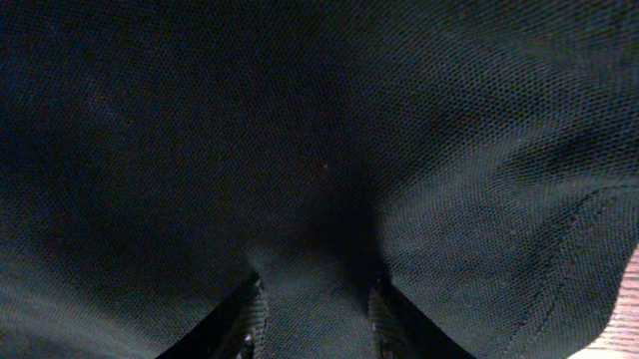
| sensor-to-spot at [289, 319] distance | 4 in |
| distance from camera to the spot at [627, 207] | 3 in |
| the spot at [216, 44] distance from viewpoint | 3 in |
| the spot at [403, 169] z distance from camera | 3 in |
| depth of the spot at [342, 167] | 3 in |
